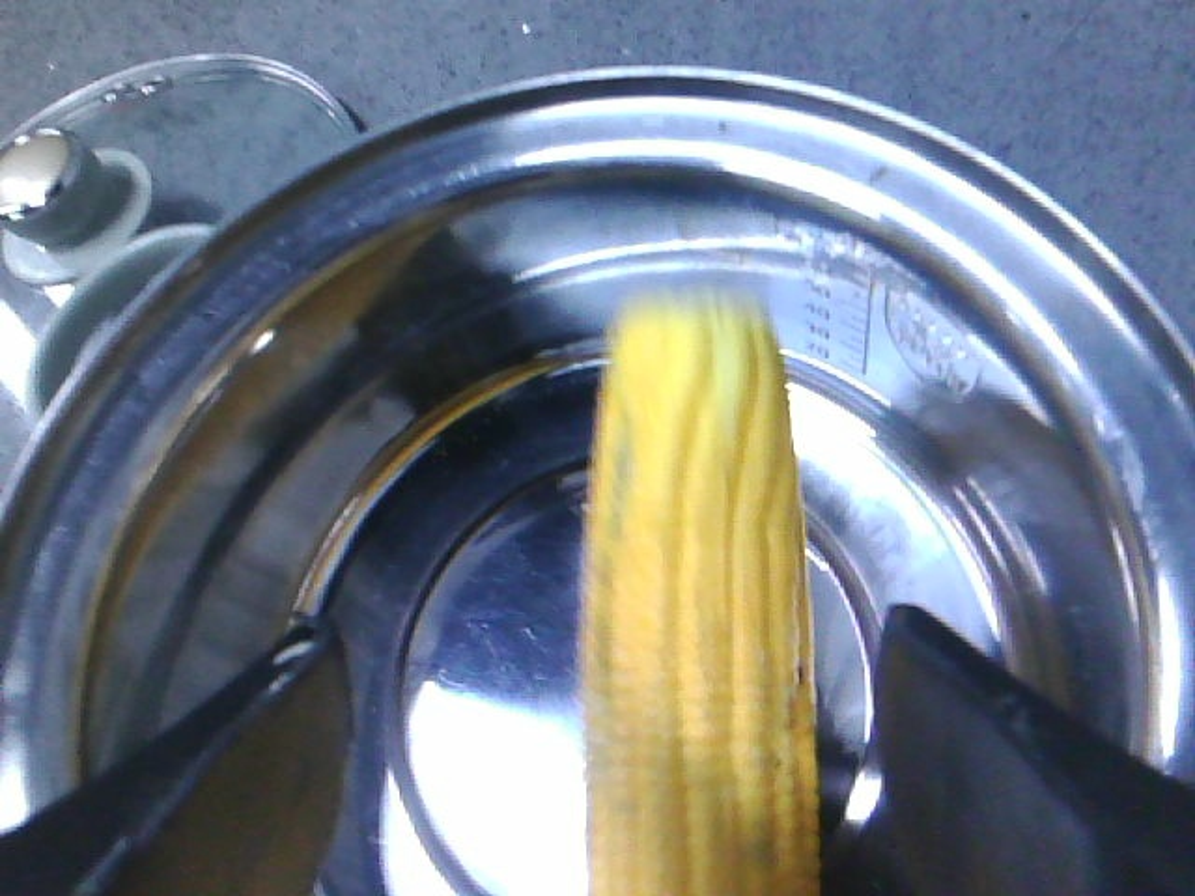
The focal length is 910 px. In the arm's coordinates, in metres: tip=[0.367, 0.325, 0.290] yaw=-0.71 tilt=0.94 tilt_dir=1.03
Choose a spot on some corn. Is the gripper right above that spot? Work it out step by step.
Corn: pixel (695, 626)
Going straight down, the gripper lands at: (658, 740)
Offset right in the image ≈ 0.008 m
Offset up in the image ≈ 0.016 m
Image right, in the arm's axes = (cos(yaw), sin(yaw)) = (cos(-0.71), sin(-0.71)) = (0.758, -0.652)
Image up, in the arm's axes = (-sin(yaw), cos(yaw)) = (0.652, 0.758)
Move = offset right · image right + offset up · image up = 0.008 · (0.758, -0.652) + 0.016 · (0.652, 0.758) = (0.016, 0.007) m
Goal = tip + move = (0.367, 0.325) + (0.016, 0.007) = (0.383, 0.332) m
Distance to move = √(0.016² + 0.007²) = 0.017 m
Lined up (within 0.02 m)? 0.017 < 0.02, so yes
